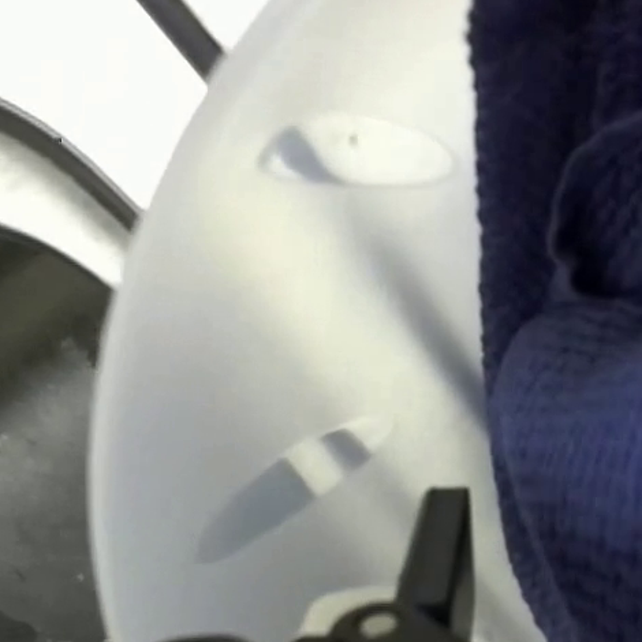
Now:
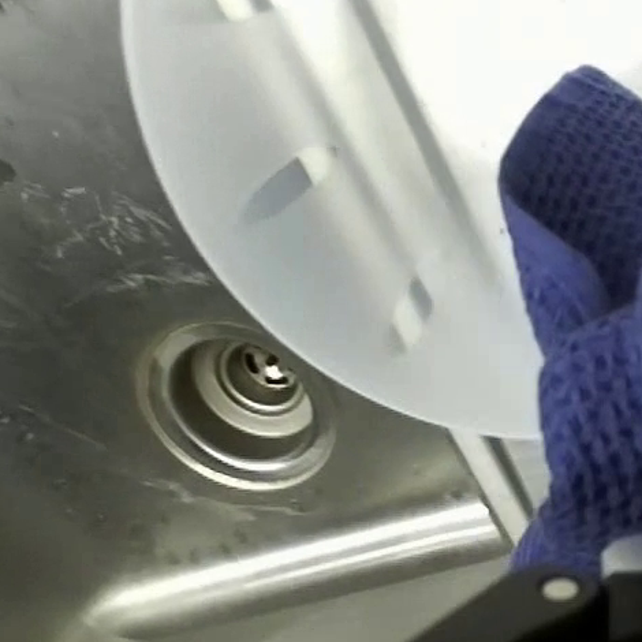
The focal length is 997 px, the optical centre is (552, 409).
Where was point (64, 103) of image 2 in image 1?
[85, 538]
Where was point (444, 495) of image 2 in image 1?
out of view
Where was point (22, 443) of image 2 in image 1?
out of view
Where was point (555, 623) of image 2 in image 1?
on the gripper
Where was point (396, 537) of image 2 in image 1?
out of view
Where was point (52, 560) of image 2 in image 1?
out of view
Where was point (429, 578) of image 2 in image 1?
out of view
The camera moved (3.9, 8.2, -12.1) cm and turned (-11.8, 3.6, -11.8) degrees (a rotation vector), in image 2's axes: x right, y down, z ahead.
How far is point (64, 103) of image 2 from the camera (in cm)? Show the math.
In image 1: (85, 538)
Lens distortion: small
Corrected for the turn = (85, 538) rotated by (11.8, -3.6, 11.8) degrees = (8, 225)
Shift in y = 225 - 103 = 122 px
Pixels from centre = 225 - 409 = -184 px
Depth = (focal length · move down - pixels from centre · move ahead) / shift = (997 · 8.2 - (-184) · (-12.1)) / 122 = (8175.4 - 2226.4) / 122 = 5949 / 122 = 48.8 cm
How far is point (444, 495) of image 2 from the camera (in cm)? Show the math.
In image 1: out of view, so can't triangulate
Estimated depth ≈ 56.6 cm
